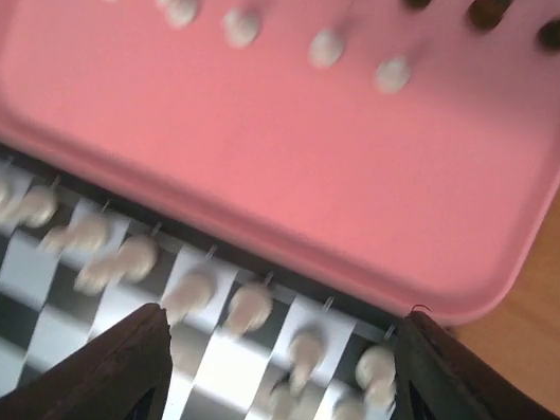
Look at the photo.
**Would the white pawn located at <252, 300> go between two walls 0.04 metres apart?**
yes

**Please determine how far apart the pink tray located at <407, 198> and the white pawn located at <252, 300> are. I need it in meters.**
0.091

